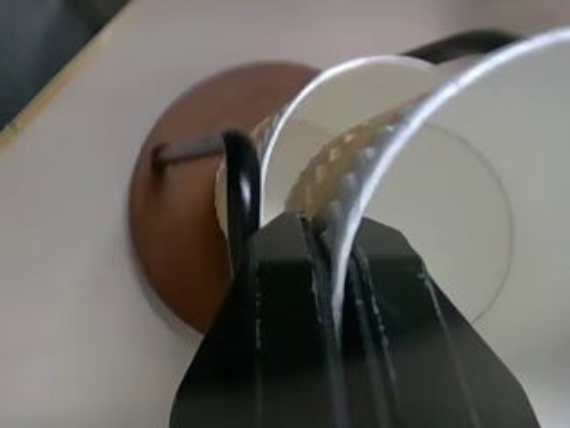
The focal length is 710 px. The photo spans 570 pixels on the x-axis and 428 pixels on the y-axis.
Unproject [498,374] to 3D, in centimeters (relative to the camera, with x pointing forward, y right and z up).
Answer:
(6.7, 1.9, -1.4)

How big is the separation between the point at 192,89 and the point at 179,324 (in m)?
0.086

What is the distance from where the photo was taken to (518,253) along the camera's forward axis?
0.152m

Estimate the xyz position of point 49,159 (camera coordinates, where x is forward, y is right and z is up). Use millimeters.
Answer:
(246, -83, 19)

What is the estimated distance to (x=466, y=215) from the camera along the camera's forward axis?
0.514 ft

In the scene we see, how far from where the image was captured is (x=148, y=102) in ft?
0.844

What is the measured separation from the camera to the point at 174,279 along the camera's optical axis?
25.6cm

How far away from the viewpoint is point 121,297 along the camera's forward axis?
25.5 centimetres

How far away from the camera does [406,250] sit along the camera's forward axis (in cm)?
7.9

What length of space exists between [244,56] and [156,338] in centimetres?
11.0

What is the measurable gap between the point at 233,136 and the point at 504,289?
2.70 inches

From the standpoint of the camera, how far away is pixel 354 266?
0.077m

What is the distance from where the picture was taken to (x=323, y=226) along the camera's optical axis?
0.280 feet

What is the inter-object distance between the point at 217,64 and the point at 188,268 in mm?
77

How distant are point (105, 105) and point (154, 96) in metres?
0.018

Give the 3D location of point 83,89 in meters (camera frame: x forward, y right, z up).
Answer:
(0.250, -0.072, 0.045)

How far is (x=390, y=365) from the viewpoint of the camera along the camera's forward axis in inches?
2.57
